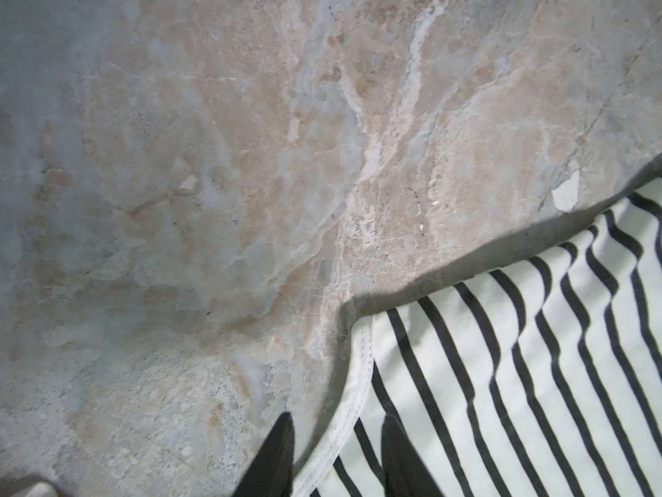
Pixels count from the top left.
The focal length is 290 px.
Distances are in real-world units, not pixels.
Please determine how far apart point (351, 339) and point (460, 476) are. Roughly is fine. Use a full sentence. The 3D distance between point (351, 339) and point (460, 476) comes to 9 centimeters.
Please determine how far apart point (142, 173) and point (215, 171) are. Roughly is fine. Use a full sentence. The 3D distance between point (142, 173) and point (215, 171) comes to 3 centimeters.
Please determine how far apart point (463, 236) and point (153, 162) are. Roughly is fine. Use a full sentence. The 3D distance between point (463, 236) and point (153, 162) comes to 15 centimeters.
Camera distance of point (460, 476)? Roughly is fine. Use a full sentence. Along the camera's viewing axis, point (460, 476) is 15 centimeters out.
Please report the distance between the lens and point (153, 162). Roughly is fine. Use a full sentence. The distance between the camera and point (153, 162) comes out to 14 centimeters.
